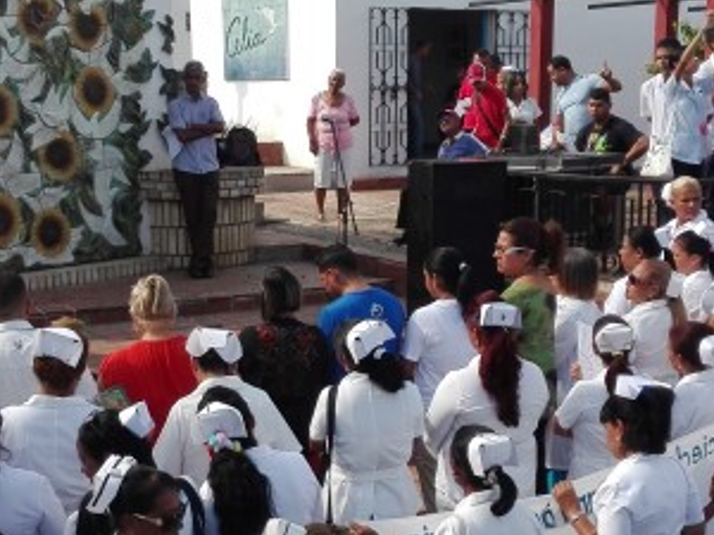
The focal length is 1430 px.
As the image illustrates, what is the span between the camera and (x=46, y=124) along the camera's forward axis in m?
10.5

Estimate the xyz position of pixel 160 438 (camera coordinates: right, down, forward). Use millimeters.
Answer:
(-690, 602, 5001)

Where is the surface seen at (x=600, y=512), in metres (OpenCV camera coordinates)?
(0.80, 0.81, 4.73)

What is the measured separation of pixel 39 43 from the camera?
10.4 metres

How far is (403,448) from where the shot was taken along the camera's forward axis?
524 centimetres

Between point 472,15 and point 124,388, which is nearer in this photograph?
point 124,388

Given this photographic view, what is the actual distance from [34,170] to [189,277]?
1.46 metres

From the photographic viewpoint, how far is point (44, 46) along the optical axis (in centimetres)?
1043

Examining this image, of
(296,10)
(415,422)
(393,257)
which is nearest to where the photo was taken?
(415,422)

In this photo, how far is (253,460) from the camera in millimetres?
4410

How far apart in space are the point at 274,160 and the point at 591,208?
393 inches

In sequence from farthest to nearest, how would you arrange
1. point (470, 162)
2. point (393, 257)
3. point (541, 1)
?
point (541, 1) > point (393, 257) > point (470, 162)

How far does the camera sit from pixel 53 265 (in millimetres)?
10749

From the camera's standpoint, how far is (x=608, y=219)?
10009mm

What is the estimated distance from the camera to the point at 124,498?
374 cm

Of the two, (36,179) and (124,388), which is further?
(36,179)

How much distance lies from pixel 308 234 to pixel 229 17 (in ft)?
29.1

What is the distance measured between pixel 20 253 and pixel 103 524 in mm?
6796

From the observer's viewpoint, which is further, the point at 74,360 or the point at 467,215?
the point at 467,215

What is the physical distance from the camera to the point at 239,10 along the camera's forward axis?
20.7 metres

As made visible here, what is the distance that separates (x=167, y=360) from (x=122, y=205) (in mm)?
5767

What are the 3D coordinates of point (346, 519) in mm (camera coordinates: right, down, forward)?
(-40, 930, 5268)

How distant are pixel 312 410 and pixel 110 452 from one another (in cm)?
154
